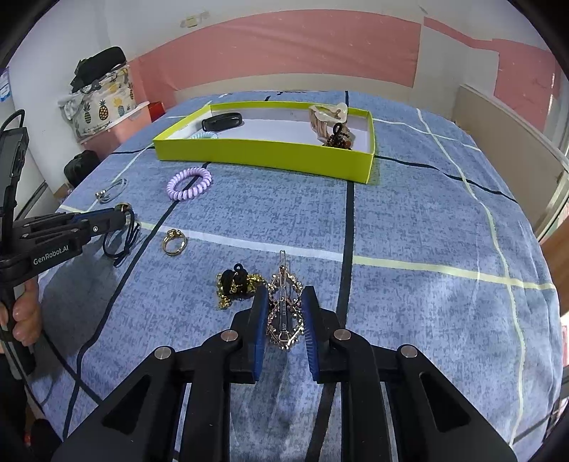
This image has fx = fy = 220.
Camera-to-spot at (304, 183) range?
Somewhere near 203 mm.
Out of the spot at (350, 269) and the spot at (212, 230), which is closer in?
That's the spot at (350, 269).
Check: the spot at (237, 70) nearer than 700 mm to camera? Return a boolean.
false
